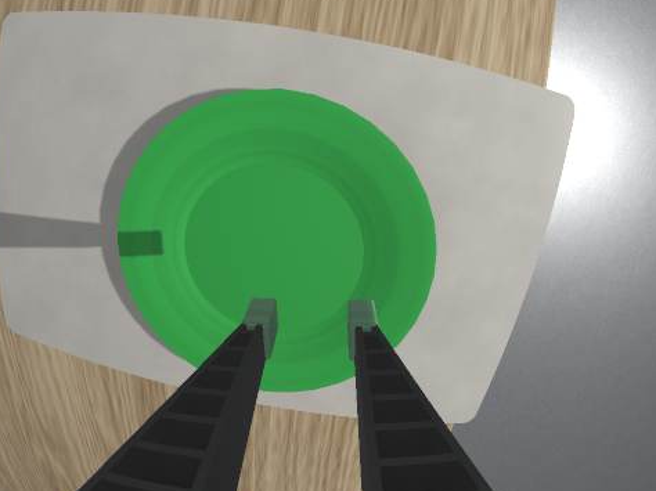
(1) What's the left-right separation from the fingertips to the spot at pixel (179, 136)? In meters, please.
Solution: 0.081 meters left
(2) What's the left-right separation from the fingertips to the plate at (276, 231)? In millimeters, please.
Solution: 27 millimeters left
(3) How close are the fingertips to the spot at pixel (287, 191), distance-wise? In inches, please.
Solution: 3.8 inches
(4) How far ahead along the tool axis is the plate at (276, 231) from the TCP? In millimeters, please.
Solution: 89 millimeters
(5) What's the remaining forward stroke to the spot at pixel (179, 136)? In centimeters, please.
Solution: 7.8 centimeters
